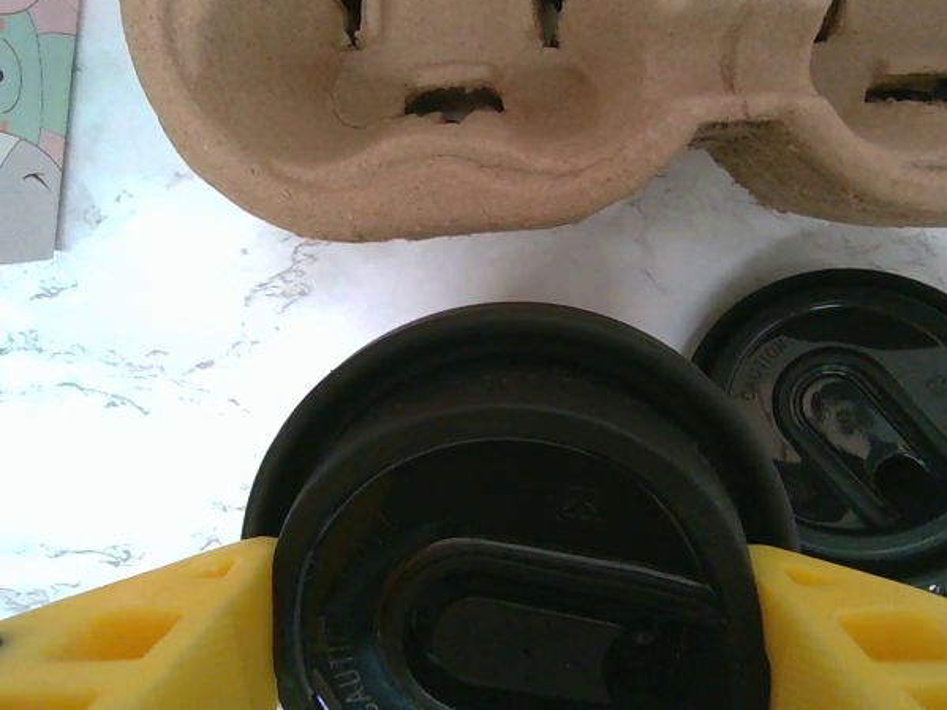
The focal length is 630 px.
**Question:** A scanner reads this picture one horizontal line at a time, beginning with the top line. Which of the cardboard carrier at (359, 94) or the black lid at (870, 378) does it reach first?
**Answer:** the cardboard carrier

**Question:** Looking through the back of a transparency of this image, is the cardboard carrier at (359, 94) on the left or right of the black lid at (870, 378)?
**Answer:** right

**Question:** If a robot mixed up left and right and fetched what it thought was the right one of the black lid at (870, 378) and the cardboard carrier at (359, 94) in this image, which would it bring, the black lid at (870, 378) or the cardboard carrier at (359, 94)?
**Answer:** the cardboard carrier

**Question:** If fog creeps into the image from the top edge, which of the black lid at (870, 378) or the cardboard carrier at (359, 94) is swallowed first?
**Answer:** the cardboard carrier

